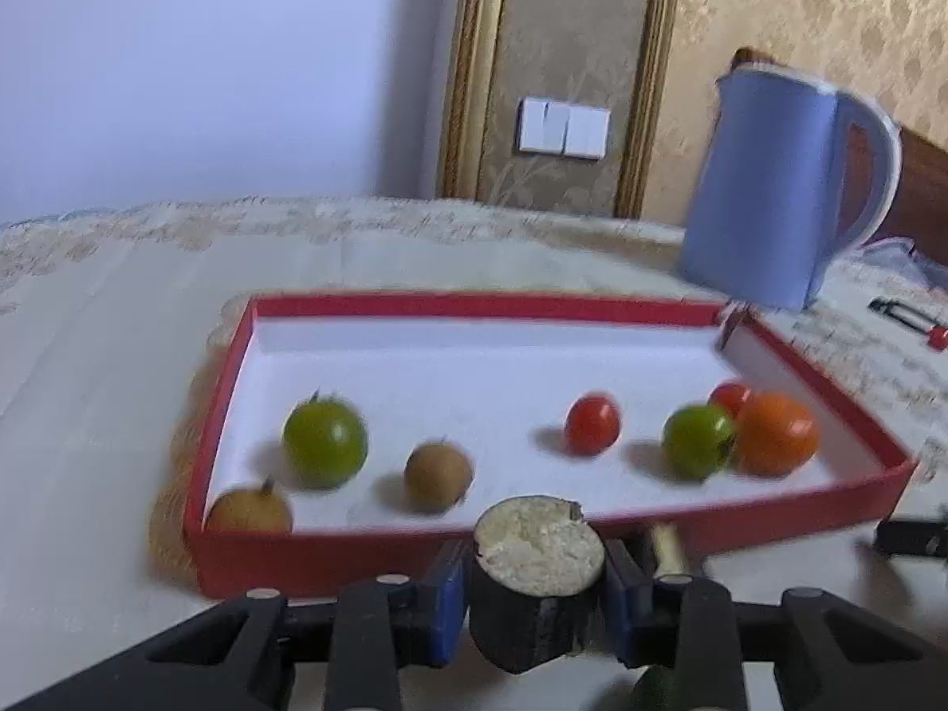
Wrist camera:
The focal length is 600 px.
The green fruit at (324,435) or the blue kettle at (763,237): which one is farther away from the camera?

The blue kettle.

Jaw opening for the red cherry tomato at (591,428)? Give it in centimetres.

2.5 cm.

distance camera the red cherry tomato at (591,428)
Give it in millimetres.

267 mm.

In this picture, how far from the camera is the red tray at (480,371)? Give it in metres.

0.329 m.

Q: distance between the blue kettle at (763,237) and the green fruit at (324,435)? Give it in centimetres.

45.3 cm.

